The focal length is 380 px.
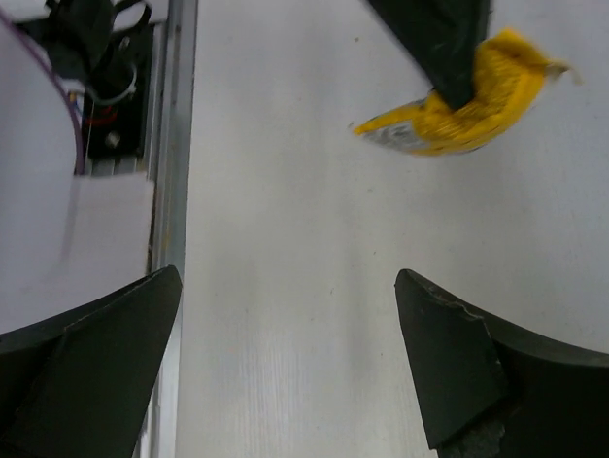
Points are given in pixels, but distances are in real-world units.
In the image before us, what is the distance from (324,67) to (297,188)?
0.165m

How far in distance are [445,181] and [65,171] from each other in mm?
474

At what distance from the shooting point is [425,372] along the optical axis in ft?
0.374

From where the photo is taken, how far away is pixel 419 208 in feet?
1.273

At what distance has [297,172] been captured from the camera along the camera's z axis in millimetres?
429

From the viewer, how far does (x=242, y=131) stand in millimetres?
464

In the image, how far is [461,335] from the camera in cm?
8.9

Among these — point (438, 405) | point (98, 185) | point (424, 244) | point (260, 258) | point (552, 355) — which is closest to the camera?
point (552, 355)

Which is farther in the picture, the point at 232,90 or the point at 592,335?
the point at 232,90

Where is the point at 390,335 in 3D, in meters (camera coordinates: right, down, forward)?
(0.080, 0.099, 0.352)

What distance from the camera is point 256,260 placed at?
404 mm

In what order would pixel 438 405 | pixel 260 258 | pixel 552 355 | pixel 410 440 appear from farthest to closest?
pixel 260 258, pixel 410 440, pixel 438 405, pixel 552 355

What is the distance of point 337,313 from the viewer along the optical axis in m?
0.368

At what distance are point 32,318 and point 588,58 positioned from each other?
68.2 cm

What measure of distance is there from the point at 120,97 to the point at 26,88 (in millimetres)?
216

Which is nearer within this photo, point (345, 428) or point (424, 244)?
point (345, 428)

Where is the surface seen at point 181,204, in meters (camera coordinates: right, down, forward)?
(-0.146, -0.029, 0.449)

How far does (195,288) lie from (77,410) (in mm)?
332

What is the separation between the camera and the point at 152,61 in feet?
1.714

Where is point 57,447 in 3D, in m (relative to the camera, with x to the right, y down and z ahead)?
(-0.051, 0.045, 0.077)

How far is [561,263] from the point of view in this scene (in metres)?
0.345

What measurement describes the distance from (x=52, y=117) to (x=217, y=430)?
480mm
